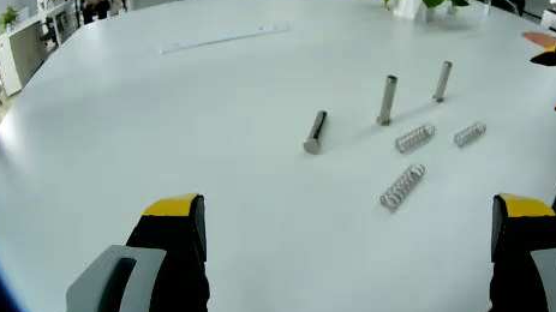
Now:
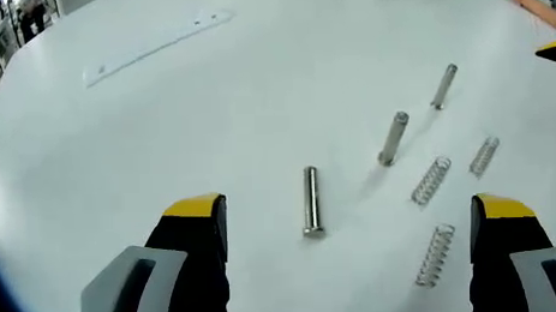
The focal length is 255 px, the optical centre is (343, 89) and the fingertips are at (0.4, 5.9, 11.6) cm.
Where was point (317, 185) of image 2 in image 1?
[323, 122]
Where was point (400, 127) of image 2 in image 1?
[391, 87]
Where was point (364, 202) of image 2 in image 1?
[357, 141]
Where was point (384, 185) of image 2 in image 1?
[377, 135]
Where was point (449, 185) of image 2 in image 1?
[430, 146]
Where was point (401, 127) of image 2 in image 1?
[392, 87]
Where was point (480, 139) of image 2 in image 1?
[468, 123]
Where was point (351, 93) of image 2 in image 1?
[370, 83]
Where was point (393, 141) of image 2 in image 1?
[387, 103]
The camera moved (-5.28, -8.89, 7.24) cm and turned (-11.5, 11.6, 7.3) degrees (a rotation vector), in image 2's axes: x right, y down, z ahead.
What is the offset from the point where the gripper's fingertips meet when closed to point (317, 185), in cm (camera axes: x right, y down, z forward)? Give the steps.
Match in image 1: (323, 122)
Lens distortion: small
Without the rotation = (323, 122) rotated by (11.5, -11.6, -7.3) degrees = (271, 77)
Shift in y = 77 - 185 = -108 px
Pixels from centre = 77 - 89 = -12 px
Depth = (focal length * move down - pixels from centre * move ahead) / shift = (255 * (-8.89) - (-12) * 7.24) / (-108) = (-2266.95 - (-86.88)) / (-108) = -2180.07 / (-108) = 20.2 cm
Right of the camera ≈ -2.2 cm
Down from the camera ≈ 8.1 cm
Offset = (right, down, depth) - fingertips = (-2.2, 8.1, 20.2) - (0.4, 5.9, 11.6) = (-2.6, 2.2, 8.6) cm
Is that point where the fingertips would close? no
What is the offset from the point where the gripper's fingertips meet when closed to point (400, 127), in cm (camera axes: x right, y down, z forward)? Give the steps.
Match in image 1: (391, 87)
Lens distortion: small
Without the rotation = (391, 87) rotated by (11.5, -11.6, -7.3) degrees = (335, 33)
Shift in y = 33 - 127 = -94 px
Pixels from centre = 33 - 89 = -56 px
Depth = (focal length * move down - pixels from centre * move ahead) / shift = (255 * (-8.89) - (-56) * 7.24) / (-94) = (-2266.95 - (-405.44)) / (-94) = -1861.51 / (-94) = 19.8 cm
Right of the camera ≈ 4.5 cm
Down from the camera ≈ 3.1 cm
Offset = (right, down, depth) - fingertips = (4.5, 3.1, 19.8) - (0.4, 5.9, 11.6) = (4.1, -2.8, 8.2) cm
Is that point where the fingertips would close? no
